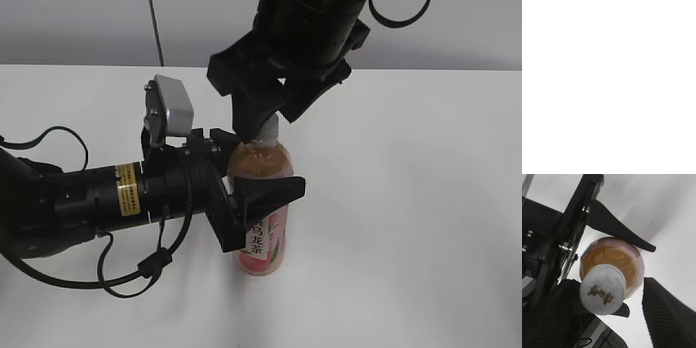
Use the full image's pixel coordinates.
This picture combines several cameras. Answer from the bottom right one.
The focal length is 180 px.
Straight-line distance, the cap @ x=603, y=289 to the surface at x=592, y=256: 4.8 centimetres.
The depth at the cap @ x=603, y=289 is 10.4 centimetres.
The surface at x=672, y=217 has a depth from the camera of 29.4 centimetres.
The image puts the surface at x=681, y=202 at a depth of 28.7 centimetres.
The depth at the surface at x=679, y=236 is 29.9 centimetres.
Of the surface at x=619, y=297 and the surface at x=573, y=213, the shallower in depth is the surface at x=619, y=297.
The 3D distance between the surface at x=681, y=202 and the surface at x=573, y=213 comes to 21.2 centimetres.
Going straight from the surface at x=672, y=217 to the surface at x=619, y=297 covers 23.4 centimetres.
